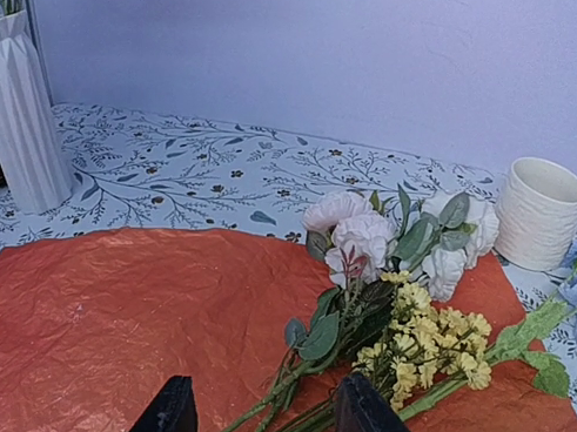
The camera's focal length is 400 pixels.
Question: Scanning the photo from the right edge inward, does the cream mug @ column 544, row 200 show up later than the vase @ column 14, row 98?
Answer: no

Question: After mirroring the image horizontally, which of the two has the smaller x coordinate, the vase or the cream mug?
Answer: the cream mug

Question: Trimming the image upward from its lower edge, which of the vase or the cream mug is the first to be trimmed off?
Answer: the cream mug

